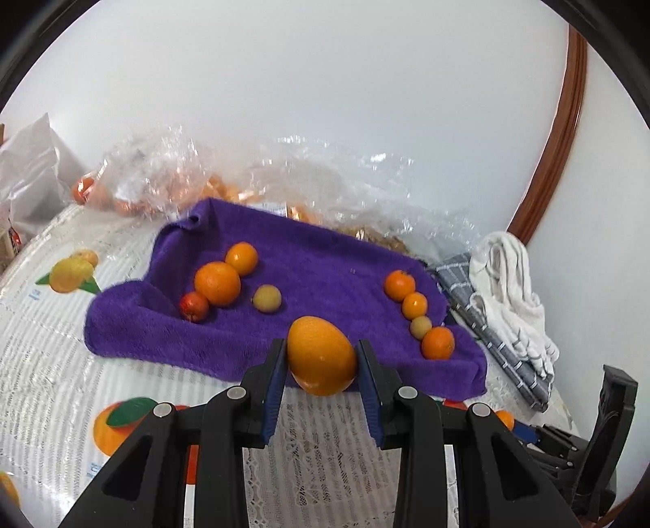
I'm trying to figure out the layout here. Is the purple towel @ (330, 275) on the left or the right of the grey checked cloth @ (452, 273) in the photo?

left

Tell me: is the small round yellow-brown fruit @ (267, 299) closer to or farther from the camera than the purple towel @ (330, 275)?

closer

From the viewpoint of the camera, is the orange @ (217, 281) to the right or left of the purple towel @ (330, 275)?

left

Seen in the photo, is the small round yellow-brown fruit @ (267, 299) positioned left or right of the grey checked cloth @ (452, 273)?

left

